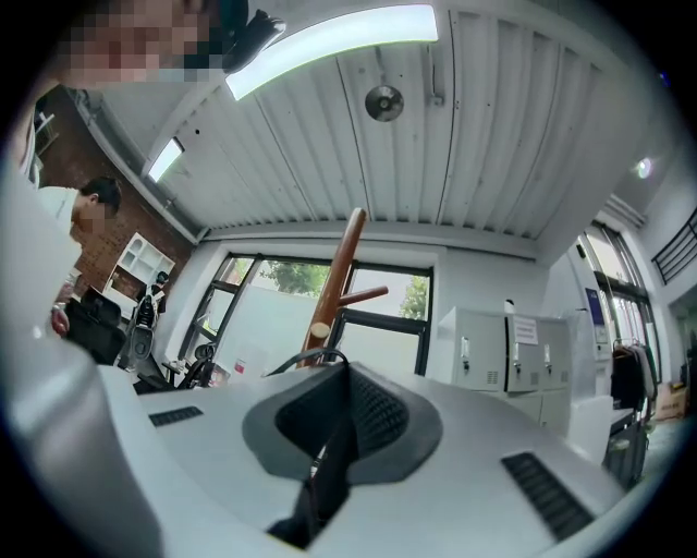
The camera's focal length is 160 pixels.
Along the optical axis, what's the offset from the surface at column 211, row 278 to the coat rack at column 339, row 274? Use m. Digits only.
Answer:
-2.31
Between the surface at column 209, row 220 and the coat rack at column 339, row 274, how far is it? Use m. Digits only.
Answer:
3.83
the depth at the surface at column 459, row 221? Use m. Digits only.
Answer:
1.54
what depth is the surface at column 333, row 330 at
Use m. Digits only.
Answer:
1.68
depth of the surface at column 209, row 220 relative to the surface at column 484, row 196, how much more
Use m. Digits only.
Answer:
1.39
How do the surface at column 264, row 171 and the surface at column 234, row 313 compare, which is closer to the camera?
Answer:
surface at column 264, row 171
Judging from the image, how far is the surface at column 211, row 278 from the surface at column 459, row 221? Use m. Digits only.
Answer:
3.98
